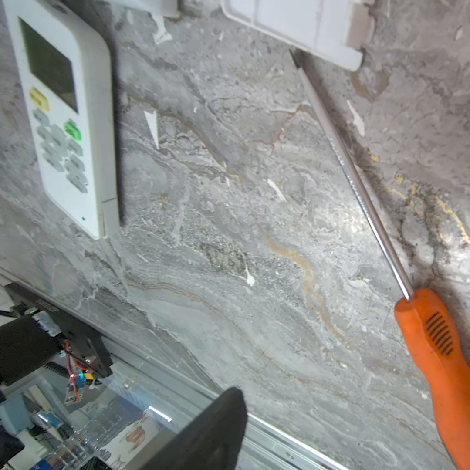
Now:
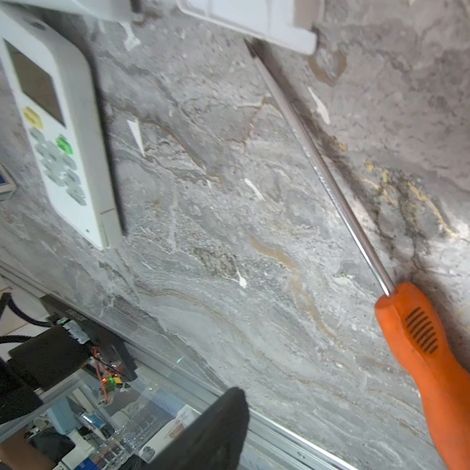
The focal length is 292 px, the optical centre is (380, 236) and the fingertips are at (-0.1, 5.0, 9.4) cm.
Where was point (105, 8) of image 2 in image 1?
[156, 3]
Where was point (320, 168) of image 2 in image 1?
[352, 176]
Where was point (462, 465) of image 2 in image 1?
out of view
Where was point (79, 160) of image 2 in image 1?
[87, 147]
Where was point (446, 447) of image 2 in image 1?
[455, 443]
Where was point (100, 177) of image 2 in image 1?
[106, 165]
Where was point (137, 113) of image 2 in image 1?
[157, 105]
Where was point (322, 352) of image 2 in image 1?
[327, 352]
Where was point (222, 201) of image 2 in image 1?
[240, 199]
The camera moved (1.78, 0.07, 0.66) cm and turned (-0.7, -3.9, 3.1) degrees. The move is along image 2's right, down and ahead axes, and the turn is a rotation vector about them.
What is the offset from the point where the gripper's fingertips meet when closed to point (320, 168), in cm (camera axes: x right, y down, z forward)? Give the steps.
In image 1: (352, 176)
Lens distortion: small
Corrected for the turn = (352, 176) rotated by (0.7, 3.9, -3.1) degrees = (369, 174)
Disparity in x = 369 − 320 = 49 px
Pixels from centre = 369 − 380 = -11 px
Depth = (focal length × move right − pixels from centre × move ahead) / disparity = (292 × 1.78 − (-11) × 0.66) / 49 = (519.76 − (-7.26)) / 49 = 527.02 / 49 = 10.8 cm
Right of the camera = (x − centre x) × depth / focal length = (320 − 380) × 10.8 / 292 = -2.2 cm
Down from the camera = (y − centre y) × depth / focal length = (168 − 236) × 10.8 / 292 = -2.5 cm
Offset = (right, down, depth) − fingertips = (-2.2, -2.5, 10.8) − (-0.1, 5.0, 9.4) = (-2.1, -7.5, 1.4) cm
Is that point where the fingertips would close? no
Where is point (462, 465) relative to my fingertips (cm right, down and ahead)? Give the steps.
In image 1: out of view, so can't triangulate
Estimated depth ≈ 10.8 cm
Right of the camera ≈ 3.1 cm
Down from the camera ≈ 8.0 cm
Offset = (right, down, depth) − fingertips = (3.1, 8.0, 10.8) − (-0.1, 5.0, 9.4) = (3.2, 3.0, 1.4) cm
Is that point where the fingertips would close? no
